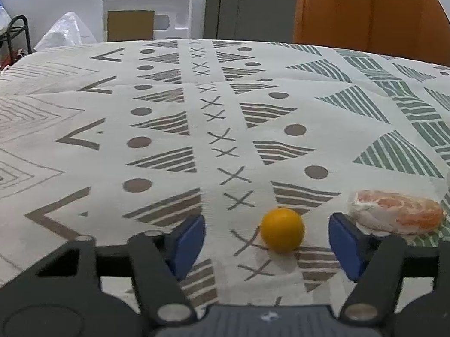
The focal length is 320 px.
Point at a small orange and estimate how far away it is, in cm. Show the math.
Position in the image: (283, 229)
Opposite edges: (261, 220), (302, 240)
Apparent span = sqrt((302 - 261)^2 + (240 - 220)^2) = 46 px
Actual span: about 2.5 cm
Depth = focal length * actual span / apparent span = 320 * 2.5 / 46 = 17.4 cm
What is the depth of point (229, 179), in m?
0.20
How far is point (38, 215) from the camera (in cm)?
15.4
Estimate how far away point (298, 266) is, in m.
0.17
